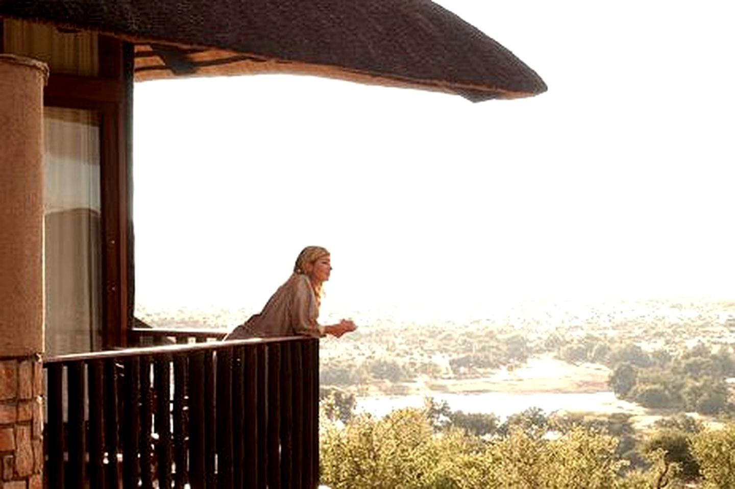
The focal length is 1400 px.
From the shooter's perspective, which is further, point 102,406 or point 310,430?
point 310,430

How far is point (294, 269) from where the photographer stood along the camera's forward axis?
9.21 metres

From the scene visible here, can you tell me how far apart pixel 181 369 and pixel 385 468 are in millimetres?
55935

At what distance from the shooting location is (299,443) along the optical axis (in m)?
8.75

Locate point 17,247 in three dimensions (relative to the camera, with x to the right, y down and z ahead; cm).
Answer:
(-153, 1, 613)

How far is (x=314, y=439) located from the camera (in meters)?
8.94

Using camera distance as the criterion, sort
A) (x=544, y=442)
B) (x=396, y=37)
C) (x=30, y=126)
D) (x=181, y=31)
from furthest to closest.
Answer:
(x=544, y=442) → (x=396, y=37) → (x=181, y=31) → (x=30, y=126)

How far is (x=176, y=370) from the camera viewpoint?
7418 mm

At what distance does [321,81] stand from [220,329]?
1941 millimetres

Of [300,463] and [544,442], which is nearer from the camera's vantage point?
[300,463]

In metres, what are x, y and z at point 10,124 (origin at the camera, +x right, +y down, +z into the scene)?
(-1.56, -0.52, 6.12)

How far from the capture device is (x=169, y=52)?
420 inches

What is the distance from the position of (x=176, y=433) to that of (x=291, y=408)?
1139 mm

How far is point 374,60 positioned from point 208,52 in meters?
2.29

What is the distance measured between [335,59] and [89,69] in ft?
6.91

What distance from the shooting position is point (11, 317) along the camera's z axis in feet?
20.0

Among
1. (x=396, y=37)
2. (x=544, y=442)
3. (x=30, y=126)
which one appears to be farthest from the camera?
(x=544, y=442)

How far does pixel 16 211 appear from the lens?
6117mm

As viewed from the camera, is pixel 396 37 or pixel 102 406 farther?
pixel 396 37

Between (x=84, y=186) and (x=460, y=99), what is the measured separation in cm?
280

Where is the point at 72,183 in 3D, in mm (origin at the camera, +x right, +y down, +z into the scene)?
(-2002, -414, 9508)

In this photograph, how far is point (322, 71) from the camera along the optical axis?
9.01m

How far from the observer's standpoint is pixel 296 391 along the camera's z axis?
28.5 feet
